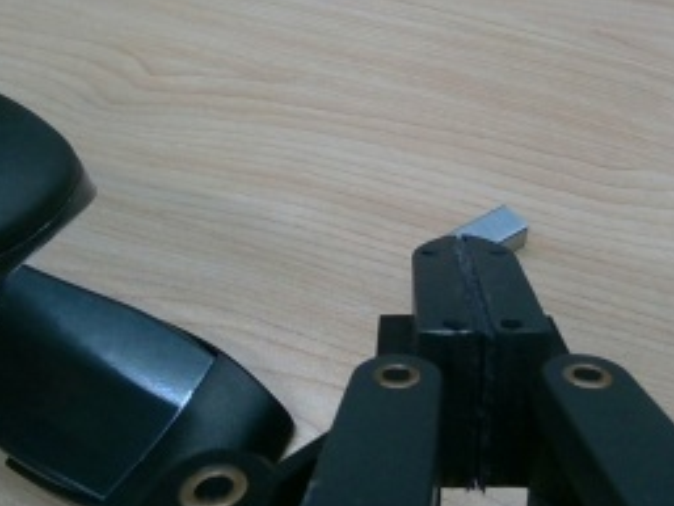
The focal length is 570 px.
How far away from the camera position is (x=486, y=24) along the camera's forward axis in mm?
279

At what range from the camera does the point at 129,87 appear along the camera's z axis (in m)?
0.273

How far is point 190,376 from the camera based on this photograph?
158 millimetres

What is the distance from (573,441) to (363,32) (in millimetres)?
262

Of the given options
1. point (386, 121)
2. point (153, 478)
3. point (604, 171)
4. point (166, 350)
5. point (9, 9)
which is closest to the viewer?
point (153, 478)

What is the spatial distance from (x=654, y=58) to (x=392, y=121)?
13.1cm

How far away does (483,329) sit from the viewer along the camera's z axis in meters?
0.075

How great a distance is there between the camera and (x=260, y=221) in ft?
0.693

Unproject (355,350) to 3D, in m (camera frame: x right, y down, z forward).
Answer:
(0.006, 0.029, 0.173)

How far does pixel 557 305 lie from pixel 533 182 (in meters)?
0.055

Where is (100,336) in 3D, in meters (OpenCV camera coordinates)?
(-0.066, 0.024, 0.170)

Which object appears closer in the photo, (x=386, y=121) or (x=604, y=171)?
(x=604, y=171)

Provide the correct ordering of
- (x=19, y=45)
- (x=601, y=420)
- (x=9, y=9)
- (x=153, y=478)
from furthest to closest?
(x=9, y=9), (x=19, y=45), (x=153, y=478), (x=601, y=420)

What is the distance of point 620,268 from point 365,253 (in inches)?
3.36

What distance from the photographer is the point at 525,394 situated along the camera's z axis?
7.3 cm

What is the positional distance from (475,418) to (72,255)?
0.176 metres

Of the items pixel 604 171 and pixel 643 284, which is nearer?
pixel 643 284

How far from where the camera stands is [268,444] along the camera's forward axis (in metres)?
0.153

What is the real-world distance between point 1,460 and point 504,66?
0.237 m

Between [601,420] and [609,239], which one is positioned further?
[609,239]

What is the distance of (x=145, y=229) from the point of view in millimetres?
215

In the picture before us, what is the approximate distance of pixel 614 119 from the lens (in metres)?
0.225

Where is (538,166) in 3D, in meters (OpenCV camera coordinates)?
(0.078, -0.034, 0.212)
